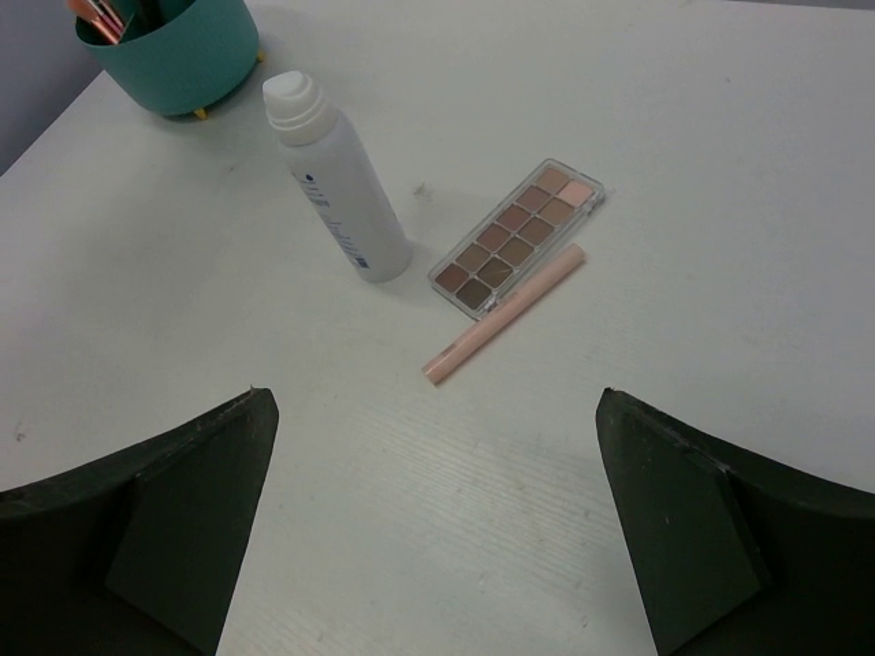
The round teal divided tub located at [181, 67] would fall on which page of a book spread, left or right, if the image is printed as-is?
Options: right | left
left
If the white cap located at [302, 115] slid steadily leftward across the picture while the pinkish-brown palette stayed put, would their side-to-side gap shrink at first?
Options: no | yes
no
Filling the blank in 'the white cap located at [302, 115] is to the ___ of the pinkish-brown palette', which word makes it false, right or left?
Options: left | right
right
